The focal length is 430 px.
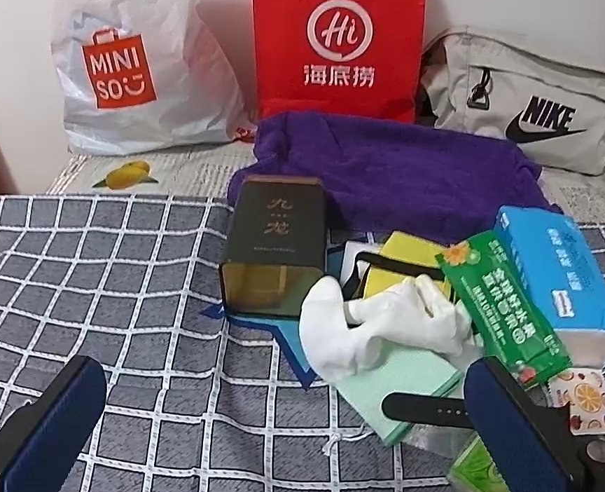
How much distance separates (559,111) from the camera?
20.83 inches

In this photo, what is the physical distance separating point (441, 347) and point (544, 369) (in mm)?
83

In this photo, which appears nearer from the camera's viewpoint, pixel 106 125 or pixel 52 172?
pixel 106 125

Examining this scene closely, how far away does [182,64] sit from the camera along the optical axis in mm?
458

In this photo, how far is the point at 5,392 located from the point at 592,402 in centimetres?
45.9

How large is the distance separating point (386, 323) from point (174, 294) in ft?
0.612

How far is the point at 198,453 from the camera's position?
0.808 ft

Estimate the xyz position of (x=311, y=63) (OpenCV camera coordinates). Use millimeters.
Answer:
(13, -245, 544)

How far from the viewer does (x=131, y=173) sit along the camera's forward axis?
516mm

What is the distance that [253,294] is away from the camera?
0.335 meters

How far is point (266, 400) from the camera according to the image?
28.7 centimetres

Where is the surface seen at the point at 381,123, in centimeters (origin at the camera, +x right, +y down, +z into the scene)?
(10.9, -16.9, 57.1)

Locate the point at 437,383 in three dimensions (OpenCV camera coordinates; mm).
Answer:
(91, 92, 268)

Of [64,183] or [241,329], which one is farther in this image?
[64,183]

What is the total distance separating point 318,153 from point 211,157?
14.0 cm

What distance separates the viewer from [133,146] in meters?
0.541

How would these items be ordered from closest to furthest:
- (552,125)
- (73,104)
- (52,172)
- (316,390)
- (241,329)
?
(316,390)
(241,329)
(73,104)
(552,125)
(52,172)

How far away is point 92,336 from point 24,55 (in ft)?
1.921

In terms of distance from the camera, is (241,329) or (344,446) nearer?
(344,446)

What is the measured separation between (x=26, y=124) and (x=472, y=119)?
778 millimetres

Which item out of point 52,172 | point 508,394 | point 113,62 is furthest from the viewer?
point 52,172

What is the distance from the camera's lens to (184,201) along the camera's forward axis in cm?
43.9

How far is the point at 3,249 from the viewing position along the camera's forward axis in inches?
15.54
